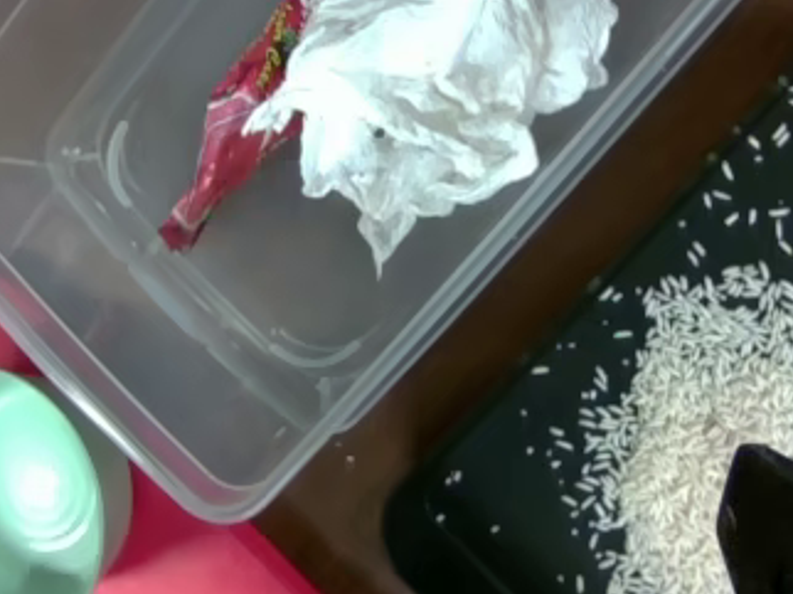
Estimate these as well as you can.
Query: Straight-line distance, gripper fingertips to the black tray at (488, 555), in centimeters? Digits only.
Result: 25.1
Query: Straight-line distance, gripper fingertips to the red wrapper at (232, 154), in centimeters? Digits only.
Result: 24.3
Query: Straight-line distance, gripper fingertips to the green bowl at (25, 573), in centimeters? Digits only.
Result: 31.2
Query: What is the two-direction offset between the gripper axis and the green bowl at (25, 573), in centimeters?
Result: 13.6 to the left / 22.3 down
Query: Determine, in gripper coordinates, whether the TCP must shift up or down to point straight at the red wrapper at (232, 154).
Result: down
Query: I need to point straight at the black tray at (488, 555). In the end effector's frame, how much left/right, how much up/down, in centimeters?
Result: 5.9 to the right / 19.0 down
